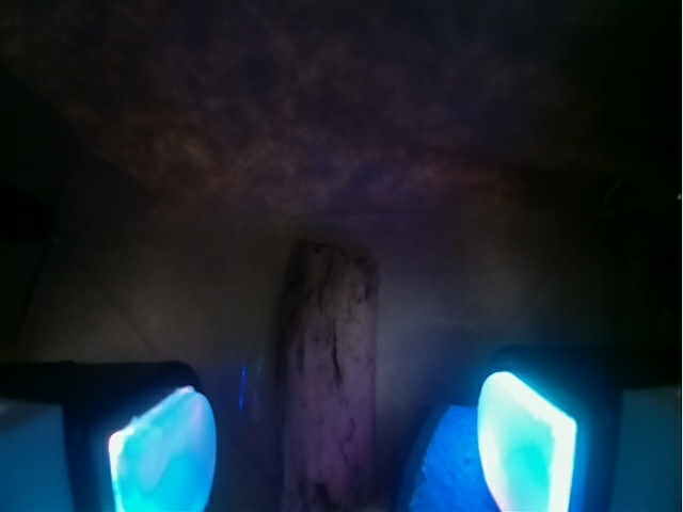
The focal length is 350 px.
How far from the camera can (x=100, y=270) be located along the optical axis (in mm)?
90

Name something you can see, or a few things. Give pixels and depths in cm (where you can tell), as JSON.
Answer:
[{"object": "blue sponge", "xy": [443, 469]}, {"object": "wood chip", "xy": [326, 373], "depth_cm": 7.3}]

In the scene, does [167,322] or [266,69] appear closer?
[266,69]

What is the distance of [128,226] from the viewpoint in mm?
93

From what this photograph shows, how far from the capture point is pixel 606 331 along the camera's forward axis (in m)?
0.08

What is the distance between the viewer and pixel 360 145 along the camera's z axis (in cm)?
7.8

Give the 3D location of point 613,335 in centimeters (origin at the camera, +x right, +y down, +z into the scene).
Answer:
(7.2, 1.9, 8.3)

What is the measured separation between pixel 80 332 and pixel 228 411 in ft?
0.14

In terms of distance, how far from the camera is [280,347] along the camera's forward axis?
0.256ft

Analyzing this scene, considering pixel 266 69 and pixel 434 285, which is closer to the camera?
pixel 266 69

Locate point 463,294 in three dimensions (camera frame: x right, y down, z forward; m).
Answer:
(0.034, 0.008, 0.086)

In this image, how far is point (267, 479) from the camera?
0.08m

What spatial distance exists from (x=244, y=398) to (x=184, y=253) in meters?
0.04

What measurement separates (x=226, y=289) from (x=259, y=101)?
1.77 inches

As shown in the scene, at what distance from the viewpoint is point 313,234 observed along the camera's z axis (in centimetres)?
9.1

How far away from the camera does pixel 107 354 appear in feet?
0.28

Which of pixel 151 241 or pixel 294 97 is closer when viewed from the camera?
pixel 294 97

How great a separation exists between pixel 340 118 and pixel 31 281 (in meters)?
0.09
